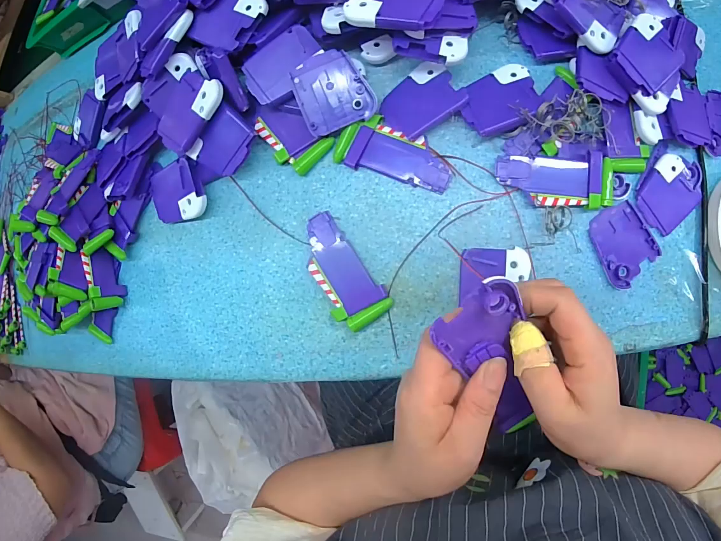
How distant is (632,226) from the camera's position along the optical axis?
25.4 cm

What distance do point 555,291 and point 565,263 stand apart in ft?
0.309

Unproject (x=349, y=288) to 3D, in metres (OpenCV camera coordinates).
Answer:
(-0.008, 0.013, 0.295)

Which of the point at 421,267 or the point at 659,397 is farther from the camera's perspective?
the point at 659,397

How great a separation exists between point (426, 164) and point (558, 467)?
0.787ft

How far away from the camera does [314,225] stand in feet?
0.985

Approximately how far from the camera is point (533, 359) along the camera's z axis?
193mm

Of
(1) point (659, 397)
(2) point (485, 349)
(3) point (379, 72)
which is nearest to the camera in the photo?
(2) point (485, 349)

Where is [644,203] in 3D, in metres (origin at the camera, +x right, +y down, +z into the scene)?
(0.221, -0.057, 0.247)

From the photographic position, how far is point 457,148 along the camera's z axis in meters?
0.280

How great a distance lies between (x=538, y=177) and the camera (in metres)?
0.258

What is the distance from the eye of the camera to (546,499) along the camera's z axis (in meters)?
0.187

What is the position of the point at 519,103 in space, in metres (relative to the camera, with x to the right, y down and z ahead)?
(0.105, -0.119, 0.238)

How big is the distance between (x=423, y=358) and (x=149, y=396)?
0.774 metres

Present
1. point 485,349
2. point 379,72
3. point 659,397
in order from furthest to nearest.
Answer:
point 659,397, point 379,72, point 485,349

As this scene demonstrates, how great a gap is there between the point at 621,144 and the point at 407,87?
173mm

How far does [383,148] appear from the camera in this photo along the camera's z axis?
0.932 feet

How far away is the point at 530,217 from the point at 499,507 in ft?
0.683

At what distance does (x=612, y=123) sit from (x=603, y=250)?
10.4 cm

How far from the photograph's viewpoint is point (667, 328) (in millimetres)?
254

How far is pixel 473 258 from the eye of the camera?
0.916 feet

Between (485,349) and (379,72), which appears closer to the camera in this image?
(485,349)
